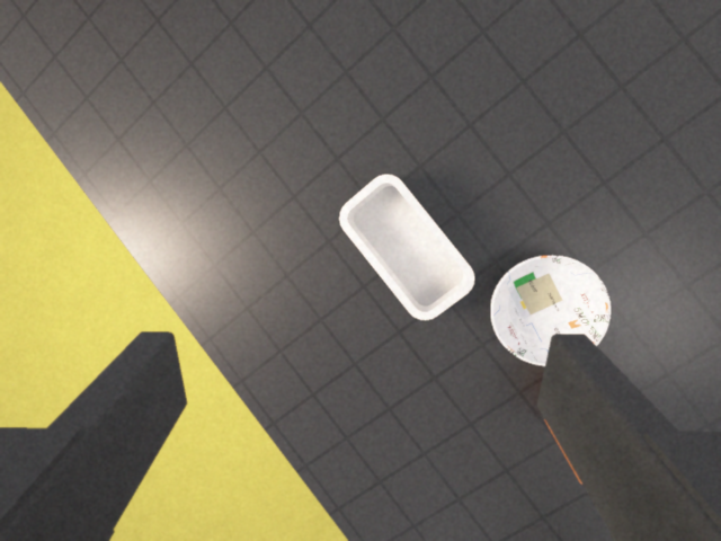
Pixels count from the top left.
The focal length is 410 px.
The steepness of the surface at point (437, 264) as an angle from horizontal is 0°.
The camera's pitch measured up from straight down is 12°.
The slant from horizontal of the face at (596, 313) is 57°.
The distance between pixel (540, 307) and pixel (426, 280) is 11 cm.
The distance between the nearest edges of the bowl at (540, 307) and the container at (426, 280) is 2 cm.
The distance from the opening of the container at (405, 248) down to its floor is 3 cm.
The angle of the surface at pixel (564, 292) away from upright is 89°.
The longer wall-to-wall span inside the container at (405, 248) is 12 cm.
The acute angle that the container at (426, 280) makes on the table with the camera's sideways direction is 51°.
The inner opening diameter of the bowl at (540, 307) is 10 cm.
